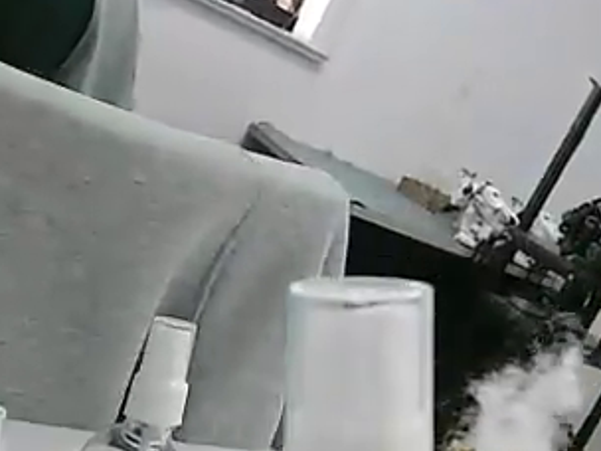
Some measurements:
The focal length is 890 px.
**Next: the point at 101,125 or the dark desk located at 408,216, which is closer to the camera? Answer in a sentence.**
The nearer to the camera, of the point at 101,125 and the dark desk located at 408,216, is the point at 101,125.

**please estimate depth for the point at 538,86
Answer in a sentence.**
In this image, the depth of the point at 538,86 is roughly 261 cm.

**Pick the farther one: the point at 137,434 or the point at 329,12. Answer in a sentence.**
Given the point at 137,434 and the point at 329,12, the farther one from the lens is the point at 329,12.

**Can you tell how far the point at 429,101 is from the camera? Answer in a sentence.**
From where the picture was taken, the point at 429,101 is about 249 cm away.

